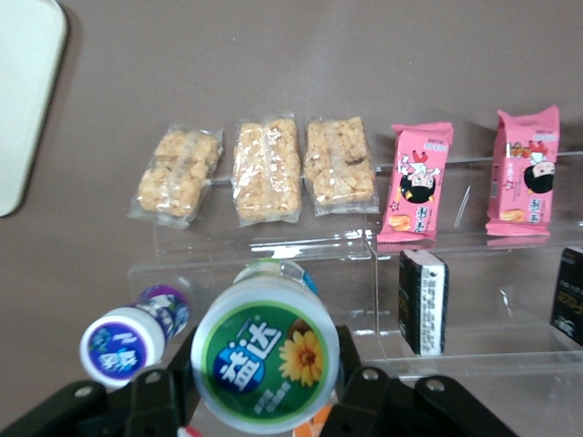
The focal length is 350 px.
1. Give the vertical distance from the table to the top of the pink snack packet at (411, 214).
~66 millimeters.
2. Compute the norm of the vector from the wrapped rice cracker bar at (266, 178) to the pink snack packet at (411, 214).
~148 millimeters.
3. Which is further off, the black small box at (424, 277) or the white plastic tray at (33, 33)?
The white plastic tray.
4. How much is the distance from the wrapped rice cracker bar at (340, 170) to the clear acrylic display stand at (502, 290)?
~239 millimeters.
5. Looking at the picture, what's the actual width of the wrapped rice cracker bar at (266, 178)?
~71 millimeters.
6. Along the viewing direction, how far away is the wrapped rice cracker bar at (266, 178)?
~362 millimeters.
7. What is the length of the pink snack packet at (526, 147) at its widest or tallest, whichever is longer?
~118 millimeters.
